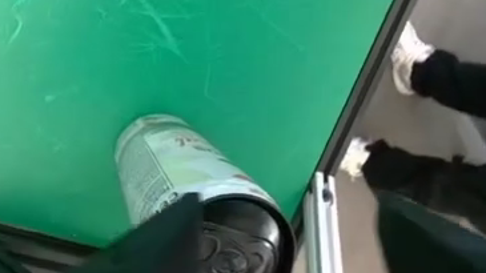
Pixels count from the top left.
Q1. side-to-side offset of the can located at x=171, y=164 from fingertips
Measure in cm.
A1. Left 4.3 cm

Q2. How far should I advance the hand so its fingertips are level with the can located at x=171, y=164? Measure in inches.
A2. Roughly 2.7 in

